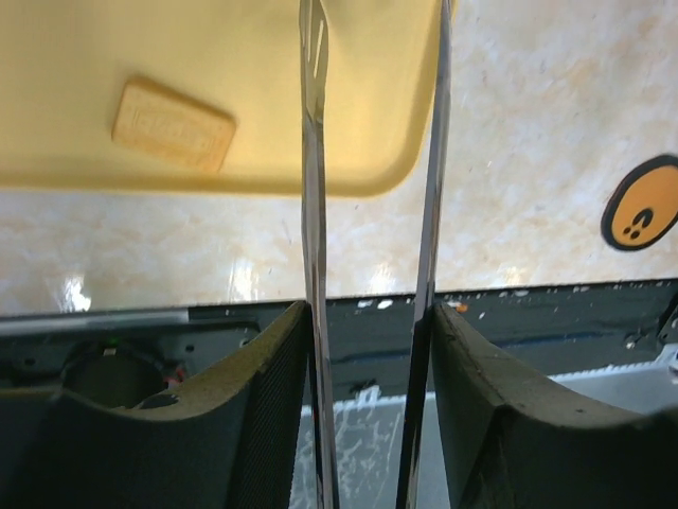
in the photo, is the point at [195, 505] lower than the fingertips Yes.
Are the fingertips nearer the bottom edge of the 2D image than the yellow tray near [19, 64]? Yes.
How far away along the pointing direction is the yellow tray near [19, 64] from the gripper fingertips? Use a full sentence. The approach depth from the fingertips to the yellow tray near [19, 64] is about 125mm.
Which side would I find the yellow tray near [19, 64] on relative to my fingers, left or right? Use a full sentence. To bring the tool in line with the yellow tray near [19, 64], nudge it left.
